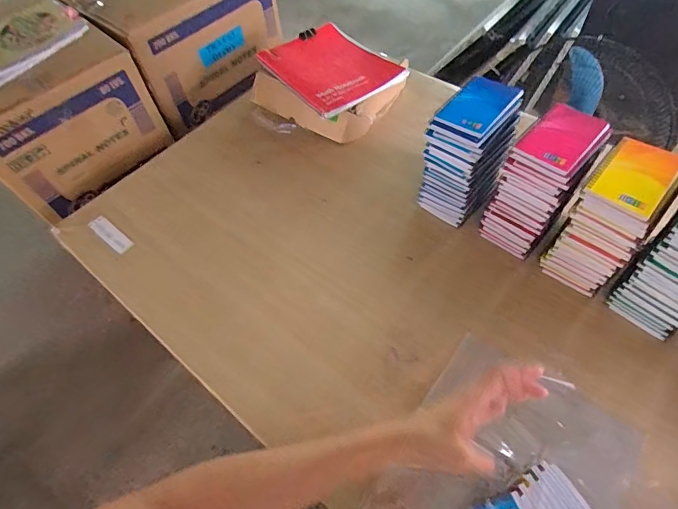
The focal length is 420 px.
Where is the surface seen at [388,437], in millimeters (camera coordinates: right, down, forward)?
(45, 164, 376)

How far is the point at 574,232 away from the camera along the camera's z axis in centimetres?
61.4

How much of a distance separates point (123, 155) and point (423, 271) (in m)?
0.78

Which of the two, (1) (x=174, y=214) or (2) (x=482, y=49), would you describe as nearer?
(1) (x=174, y=214)

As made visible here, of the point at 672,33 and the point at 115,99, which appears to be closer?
the point at 115,99

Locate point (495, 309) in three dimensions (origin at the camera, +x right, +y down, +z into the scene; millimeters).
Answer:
(258, 91, 690)

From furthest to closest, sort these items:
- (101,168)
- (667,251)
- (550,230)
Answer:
(101,168) > (550,230) > (667,251)

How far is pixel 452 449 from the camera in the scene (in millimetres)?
360

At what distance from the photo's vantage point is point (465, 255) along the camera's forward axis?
29.30 inches

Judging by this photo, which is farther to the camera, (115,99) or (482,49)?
(482,49)

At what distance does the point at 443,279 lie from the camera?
72.6 centimetres

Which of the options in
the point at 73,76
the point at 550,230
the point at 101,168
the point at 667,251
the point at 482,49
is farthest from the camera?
the point at 482,49

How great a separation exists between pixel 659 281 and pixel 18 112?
3.683ft

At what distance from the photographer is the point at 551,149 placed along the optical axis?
59.7 cm

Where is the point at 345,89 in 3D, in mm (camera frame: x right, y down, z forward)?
(14, -354, 899)

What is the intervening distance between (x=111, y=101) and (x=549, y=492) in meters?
1.04

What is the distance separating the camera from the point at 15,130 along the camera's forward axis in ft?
2.71

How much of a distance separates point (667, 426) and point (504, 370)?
333 millimetres

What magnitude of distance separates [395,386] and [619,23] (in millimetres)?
2036

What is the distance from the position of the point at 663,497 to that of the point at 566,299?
279mm

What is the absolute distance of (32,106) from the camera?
82.0 cm

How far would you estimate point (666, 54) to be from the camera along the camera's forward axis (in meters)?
1.76

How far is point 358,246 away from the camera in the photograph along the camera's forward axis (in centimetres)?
74.6
